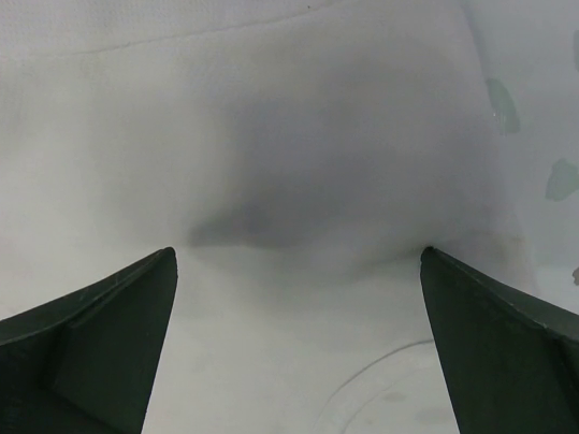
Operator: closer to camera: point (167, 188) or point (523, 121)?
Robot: Point (523, 121)
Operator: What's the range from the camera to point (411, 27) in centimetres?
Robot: 11.3 centimeters
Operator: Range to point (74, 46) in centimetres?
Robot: 12.9 centimeters
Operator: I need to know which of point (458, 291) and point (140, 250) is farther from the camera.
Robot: Point (140, 250)
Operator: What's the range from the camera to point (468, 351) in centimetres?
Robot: 10.7 centimeters
